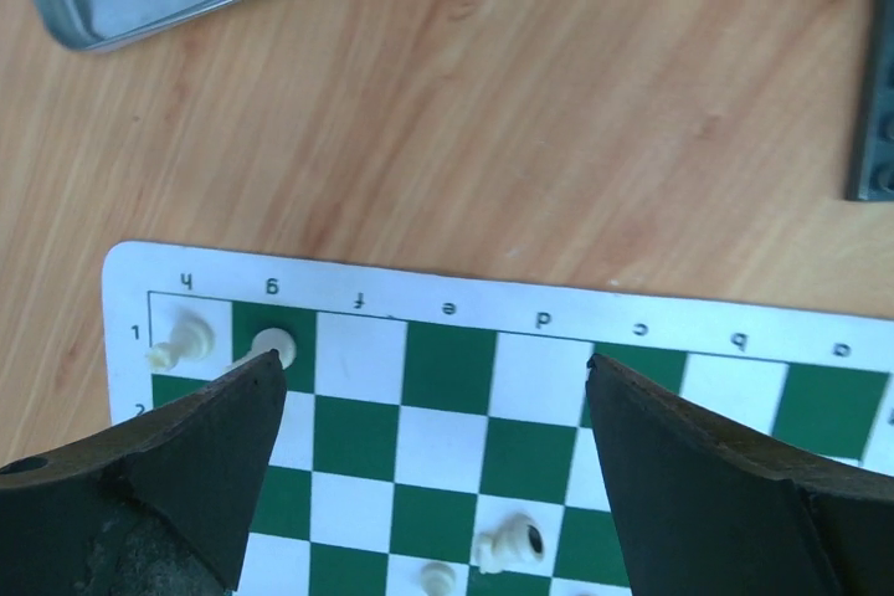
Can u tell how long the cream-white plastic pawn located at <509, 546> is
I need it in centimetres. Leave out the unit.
3.1
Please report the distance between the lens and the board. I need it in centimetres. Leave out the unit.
22.8
